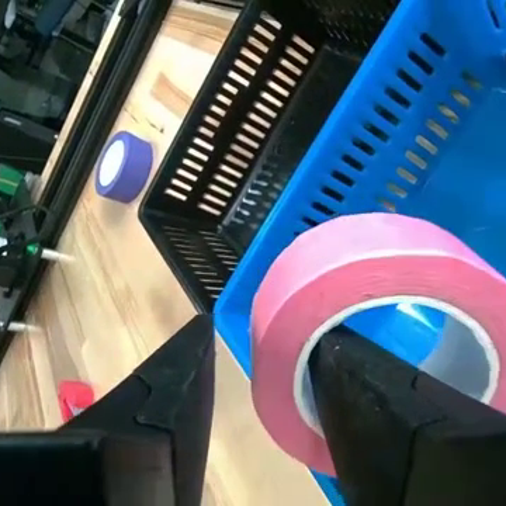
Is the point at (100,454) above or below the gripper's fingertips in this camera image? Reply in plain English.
In the camera image, the point at (100,454) is below the gripper's fingertips.
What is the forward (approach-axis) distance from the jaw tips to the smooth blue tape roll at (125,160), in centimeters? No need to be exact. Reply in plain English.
The forward offset of the smooth blue tape roll at (125,160) from the gripper's fingertips along the tool axis is 30 centimeters.
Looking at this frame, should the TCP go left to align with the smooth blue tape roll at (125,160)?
Yes
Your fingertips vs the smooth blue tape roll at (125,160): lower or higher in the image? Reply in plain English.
In the image, the fingertips appear lower than the smooth blue tape roll at (125,160).
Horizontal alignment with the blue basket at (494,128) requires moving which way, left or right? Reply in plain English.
To center on the blue basket at (494,128), the arm must translate right.
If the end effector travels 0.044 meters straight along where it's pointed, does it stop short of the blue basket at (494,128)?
Yes
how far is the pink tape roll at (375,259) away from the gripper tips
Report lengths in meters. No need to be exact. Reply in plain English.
The gap from the gripper tips to the pink tape roll at (375,259) is around 0.04 meters.
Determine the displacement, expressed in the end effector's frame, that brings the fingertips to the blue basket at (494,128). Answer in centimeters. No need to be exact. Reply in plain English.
The fingertips will meet the blue basket at (494,128) after a gripper-frame move of 9 centimeters right, 4 centimeters up and 8 centimeters forward.
